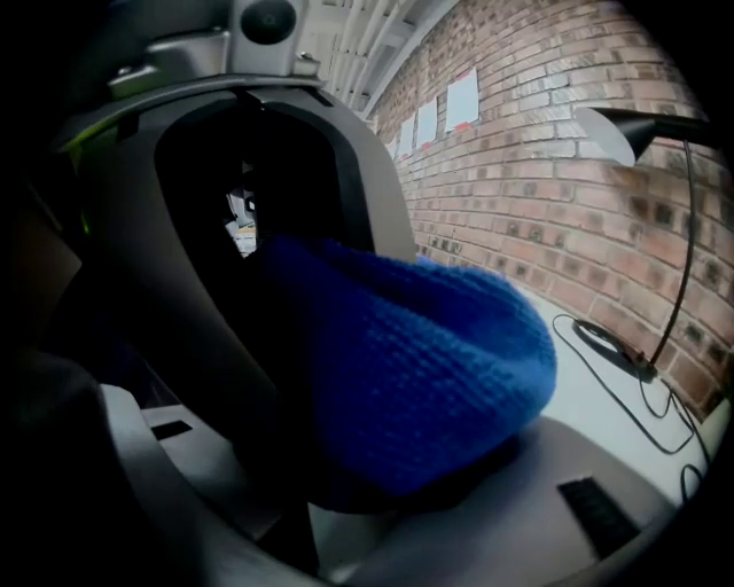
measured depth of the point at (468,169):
546 mm.
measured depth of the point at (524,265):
395 mm.
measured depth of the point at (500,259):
473 mm.
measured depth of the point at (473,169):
525 mm.
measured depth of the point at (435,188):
757 mm.
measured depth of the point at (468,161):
537 mm.
